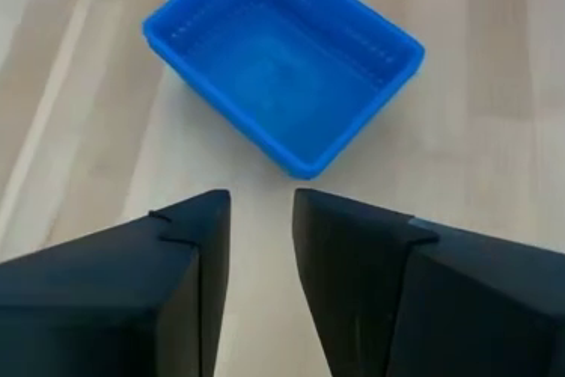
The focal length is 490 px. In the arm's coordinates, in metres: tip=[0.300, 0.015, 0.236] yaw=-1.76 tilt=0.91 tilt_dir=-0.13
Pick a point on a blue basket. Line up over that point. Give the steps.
Blue basket: pixel (282, 52)
Where the gripper would land: (264, 362)
Error right in the picture ≈ 0.026 m
Error up in the picture ≈ 0.217 m
Picture right, in the arm's axes = (cos(yaw), sin(yaw)) = (cos(-1.76), sin(-1.76)) = (-0.188, -0.982)
Picture up, in the arm's axes = (-sin(yaw), cos(yaw)) = (0.982, -0.188)
Move = error right × picture right + error up × picture up = 0.026 × (-0.188, -0.982) + 0.217 × (0.982, -0.188) = (0.208, -0.066) m
Goal = tip + move = (0.300, 0.015) + (0.208, -0.066) = (0.508, -0.051) m
Length of the move = √(0.208² + (-0.066)²) = 0.218 m
Already lined up (within 0.02 m)? 0.218 ≥ 0.02, so no
